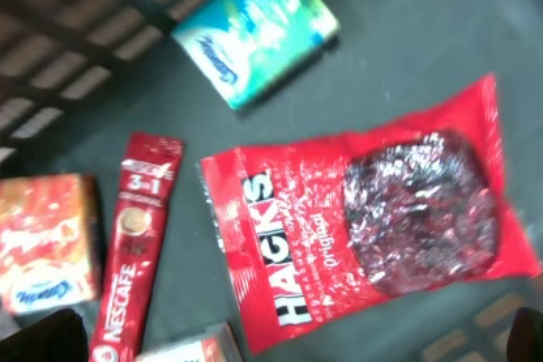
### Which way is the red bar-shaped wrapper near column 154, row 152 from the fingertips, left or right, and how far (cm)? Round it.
left by 8 cm

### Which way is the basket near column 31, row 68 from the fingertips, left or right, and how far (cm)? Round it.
left by 12 cm

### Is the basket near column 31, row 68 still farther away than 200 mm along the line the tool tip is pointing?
no

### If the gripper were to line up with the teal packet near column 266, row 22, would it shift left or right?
left

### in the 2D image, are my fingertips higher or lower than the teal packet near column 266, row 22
lower

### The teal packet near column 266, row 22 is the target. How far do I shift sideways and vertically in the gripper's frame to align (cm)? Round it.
left by 2 cm and up by 5 cm

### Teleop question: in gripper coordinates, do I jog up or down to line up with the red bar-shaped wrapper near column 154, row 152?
down

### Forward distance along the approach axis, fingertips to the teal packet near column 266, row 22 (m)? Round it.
0.16 m

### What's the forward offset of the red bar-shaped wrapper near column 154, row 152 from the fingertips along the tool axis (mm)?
162 mm

